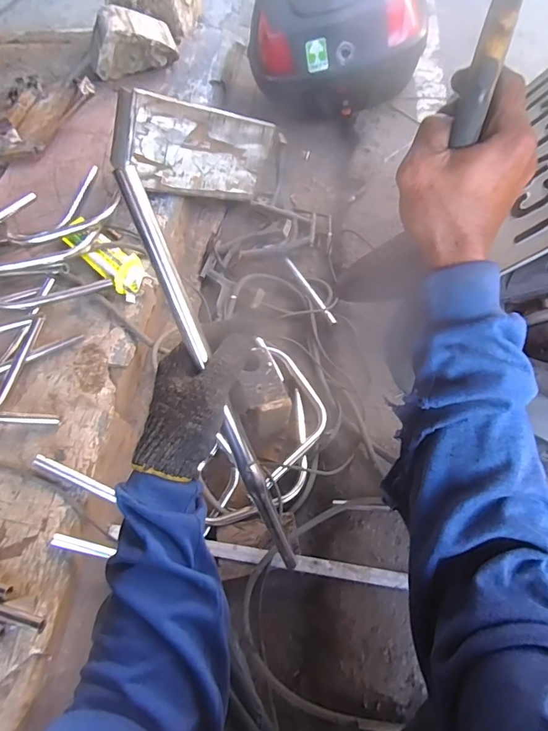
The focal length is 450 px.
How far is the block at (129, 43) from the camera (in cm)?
141.3
